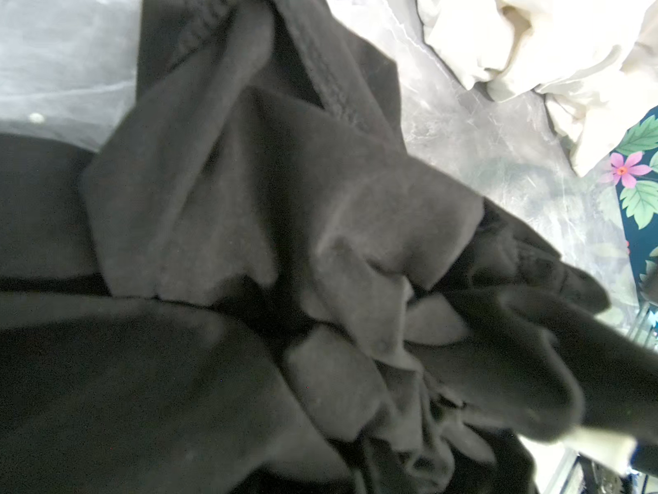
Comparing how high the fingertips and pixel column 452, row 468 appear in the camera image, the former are higher.
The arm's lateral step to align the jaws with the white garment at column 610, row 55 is 23 cm right.
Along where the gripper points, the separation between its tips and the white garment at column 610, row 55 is 19 cm.
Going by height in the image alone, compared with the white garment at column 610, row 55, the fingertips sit lower.
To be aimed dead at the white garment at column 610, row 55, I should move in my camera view up.
